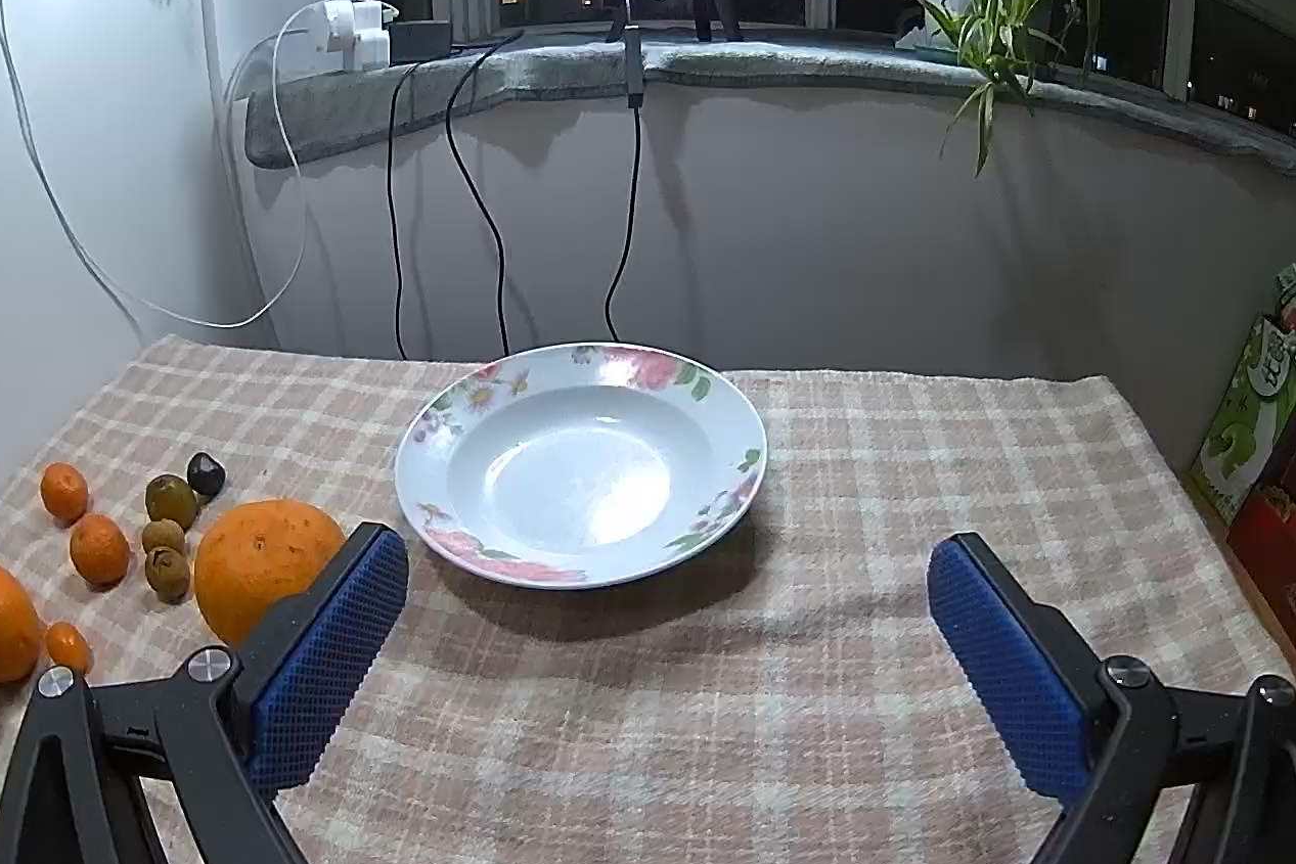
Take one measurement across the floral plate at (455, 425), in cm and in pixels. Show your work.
True size: about 17.5 cm
Opposite edges: (399, 502), (766, 429)
Size in pixels = sqrt((766 - 399)^2 + (502 - 429)^2) = 374 px
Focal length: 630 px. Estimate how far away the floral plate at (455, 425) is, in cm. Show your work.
Distance = focal length * true size / size in pixels = 630 * 17.5 / 374 = 29.5 cm
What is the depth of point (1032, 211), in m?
0.499
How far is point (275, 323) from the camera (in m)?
0.642
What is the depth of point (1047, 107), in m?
0.450
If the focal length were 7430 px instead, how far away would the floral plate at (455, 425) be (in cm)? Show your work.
Distance = focal length * true size / size in pixels = 7430 * 17.5 / 374 = 347.7 cm
